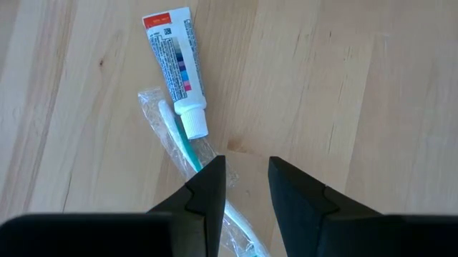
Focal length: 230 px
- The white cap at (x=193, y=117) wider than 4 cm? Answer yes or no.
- no
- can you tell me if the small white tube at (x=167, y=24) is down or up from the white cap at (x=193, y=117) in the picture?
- up
